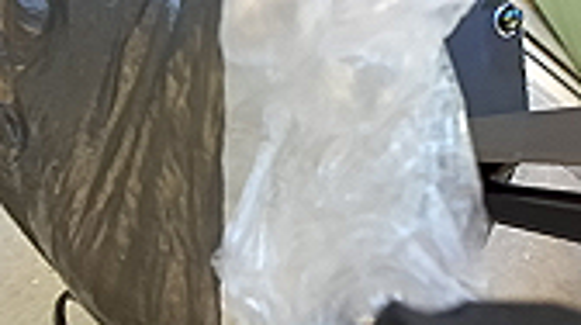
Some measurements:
[request] How far is pixel column 510, row 105 from where the picture was taken?
A: 52.6 centimeters
B: 33.8 centimeters
C: 21.7 centimeters
[reply] A
[request] How far is pixel column 492, row 88 from where the picture was taken?
A: 51.4 centimeters
B: 102.7 centimeters
[reply] A
[request] How far is pixel column 472, row 84 from where the picture was taken?
A: 49.1 centimeters
B: 29.6 centimeters
[reply] A
[request] How far is pixel column 496, row 46 from where the picture was taken?
A: 107.7 centimeters
B: 75.6 centimeters
C: 53.1 centimeters
[reply] C
[request] How far is pixel column 22, row 302 from where the picture was taken?
A: 13.6 centimeters
B: 27.3 centimeters
C: 55.0 centimeters
[reply] C
